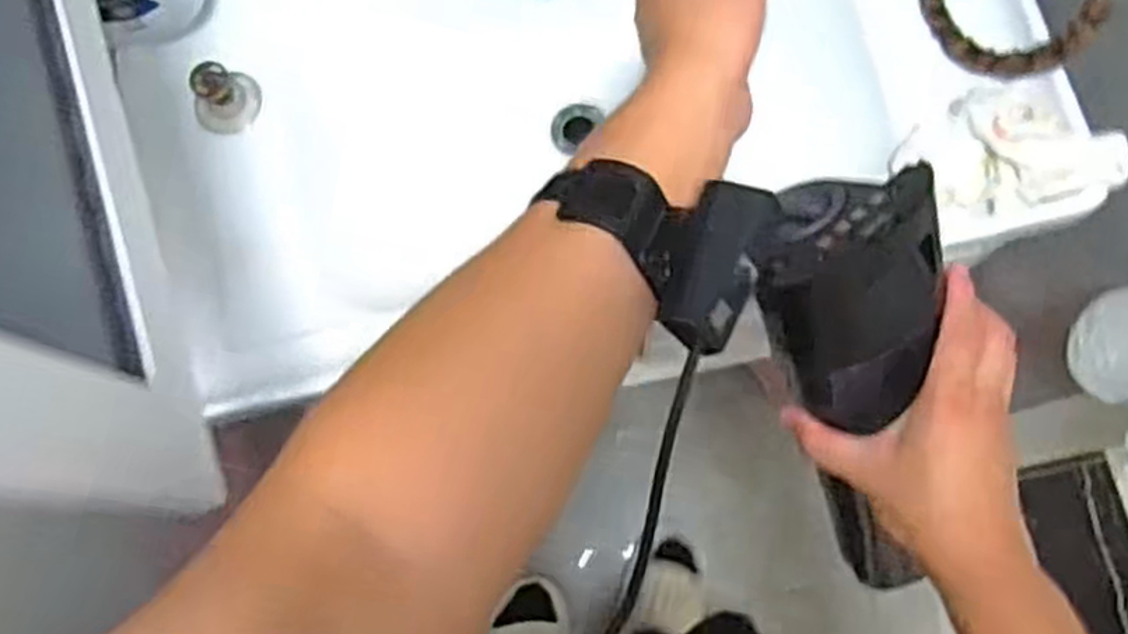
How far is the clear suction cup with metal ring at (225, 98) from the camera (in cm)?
88.7
